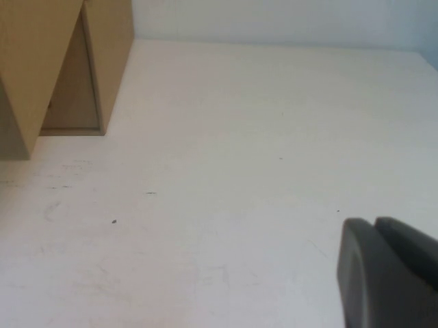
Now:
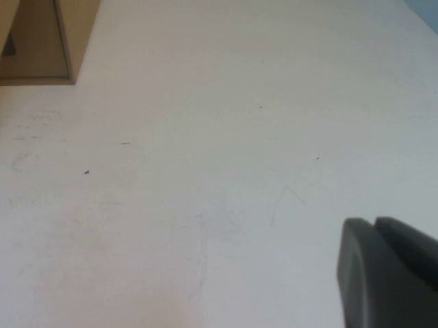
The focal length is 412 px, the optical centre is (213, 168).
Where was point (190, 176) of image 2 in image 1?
[213, 227]
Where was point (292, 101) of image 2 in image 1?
[312, 152]
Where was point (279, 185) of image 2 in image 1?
[300, 237]
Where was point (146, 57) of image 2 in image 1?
[172, 108]
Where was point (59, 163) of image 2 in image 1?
[88, 212]
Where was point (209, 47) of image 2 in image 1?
[231, 98]
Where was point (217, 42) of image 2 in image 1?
[239, 93]
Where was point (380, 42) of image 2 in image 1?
[399, 93]
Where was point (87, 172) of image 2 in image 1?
[114, 221]
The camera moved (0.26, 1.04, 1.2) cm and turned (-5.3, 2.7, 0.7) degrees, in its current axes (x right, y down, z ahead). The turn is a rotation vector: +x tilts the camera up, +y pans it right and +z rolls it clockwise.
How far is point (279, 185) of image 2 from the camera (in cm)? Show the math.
In image 1: (300, 237)
Lens distortion: small
Corrected for the turn = (300, 237) rotated by (5.3, -2.7, -0.7) degrees = (280, 197)
Disparity in y = 197 − 185 = 12 px
Pixels from centre = 197 − 168 = 29 px
Depth = (focal length × move down − pixels from centre × move ahead) / disparity = (412 × 1.04 − 29 × 1.2) / 12 = (428.48 − 34.8) / 12 = 393.68 / 12 = 32.8 cm
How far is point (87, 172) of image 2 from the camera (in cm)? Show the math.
In image 1: (114, 221)
Lens distortion: small
Corrected for the turn = (114, 221) rotated by (5.3, -2.7, -0.7) degrees = (94, 184)
Disparity in y = 184 − 172 = 12 px
Pixels from centre = 184 − 168 = 16 px
Depth = (focal length × move down − pixels from centre × move ahead) / disparity = (412 × 1.04 − 16 × 1.2) / 12 = (428.48 − 19.2) / 12 = 409.28 / 12 = 34.1 cm
